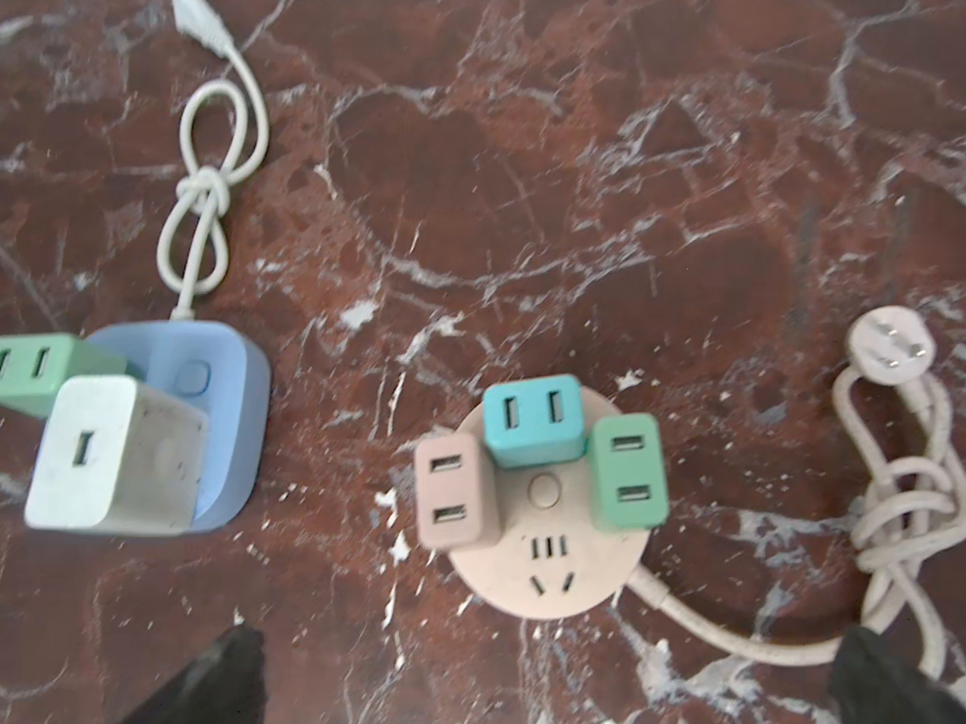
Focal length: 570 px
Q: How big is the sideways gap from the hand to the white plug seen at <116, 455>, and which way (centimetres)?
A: 16.2 cm left or so.
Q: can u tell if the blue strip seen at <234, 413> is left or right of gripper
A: Left, as far as I can tell.
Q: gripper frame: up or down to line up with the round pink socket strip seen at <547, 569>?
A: Go down.
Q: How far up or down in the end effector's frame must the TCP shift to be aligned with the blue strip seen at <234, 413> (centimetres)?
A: Go 7.6 cm down.
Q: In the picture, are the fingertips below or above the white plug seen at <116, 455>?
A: The fingertips appear below the white plug seen at <116, 455> in the picture.
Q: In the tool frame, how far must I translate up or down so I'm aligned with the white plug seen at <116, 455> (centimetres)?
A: Move the gripper 5.3 cm down.
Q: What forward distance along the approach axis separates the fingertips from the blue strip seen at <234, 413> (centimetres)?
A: 17.5 cm.
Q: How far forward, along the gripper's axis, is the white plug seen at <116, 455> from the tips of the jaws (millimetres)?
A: 117 mm or so.
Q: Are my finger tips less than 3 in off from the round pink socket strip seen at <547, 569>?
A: No.
